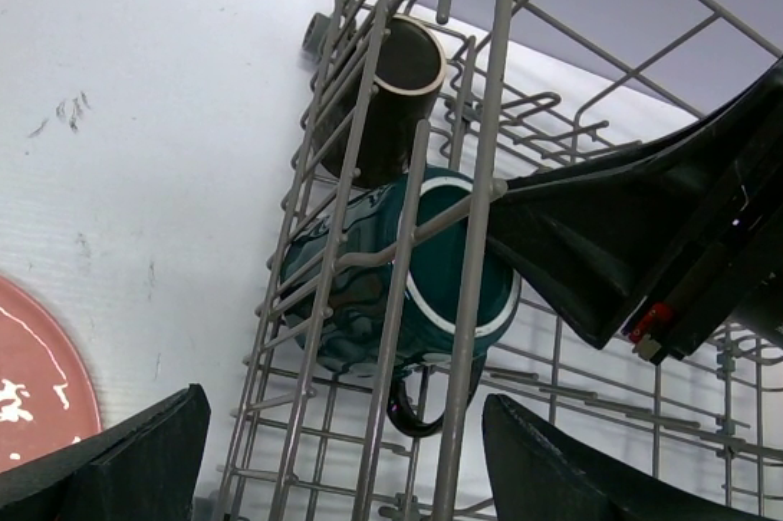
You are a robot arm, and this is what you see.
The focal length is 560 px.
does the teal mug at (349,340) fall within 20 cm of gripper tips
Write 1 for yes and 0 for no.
1

